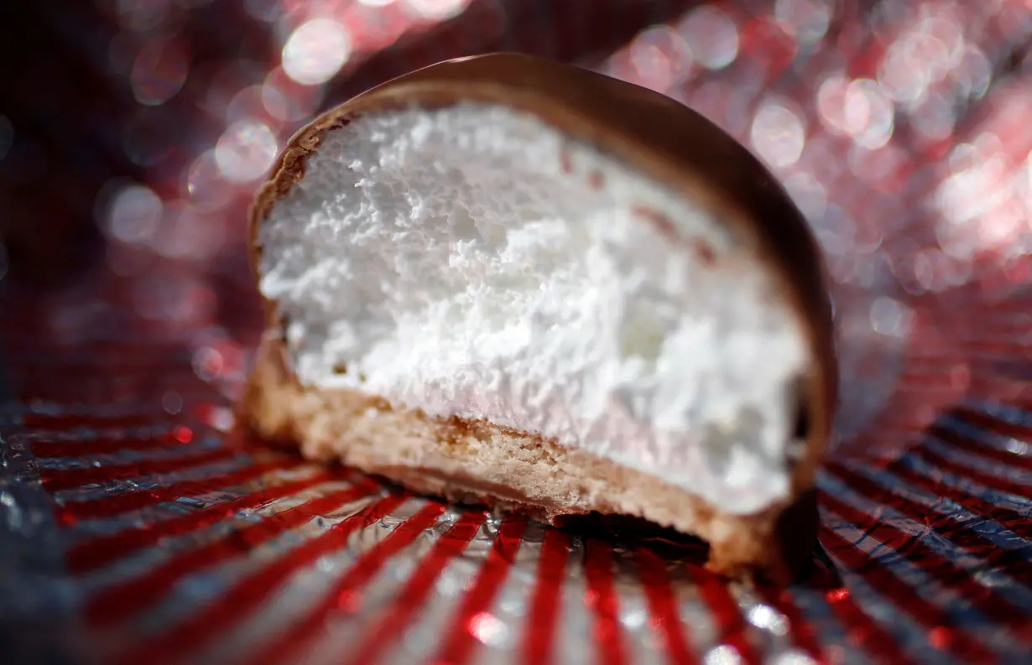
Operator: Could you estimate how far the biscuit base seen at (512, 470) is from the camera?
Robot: In camera coordinates, the biscuit base seen at (512, 470) has a depth of 9.2 cm.
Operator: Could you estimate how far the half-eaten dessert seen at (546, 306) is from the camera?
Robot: In camera coordinates, the half-eaten dessert seen at (546, 306) has a depth of 8.5 cm.
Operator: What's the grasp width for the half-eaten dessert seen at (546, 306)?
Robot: From the image, the width of the half-eaten dessert seen at (546, 306) is estimated at 4.7 cm.
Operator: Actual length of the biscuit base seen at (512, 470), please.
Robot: The length of the biscuit base seen at (512, 470) is about 5.1 cm.
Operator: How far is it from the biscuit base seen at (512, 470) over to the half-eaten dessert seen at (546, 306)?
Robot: Measured point to point, the biscuit base seen at (512, 470) and the half-eaten dessert seen at (546, 306) are 1.6 cm apart.
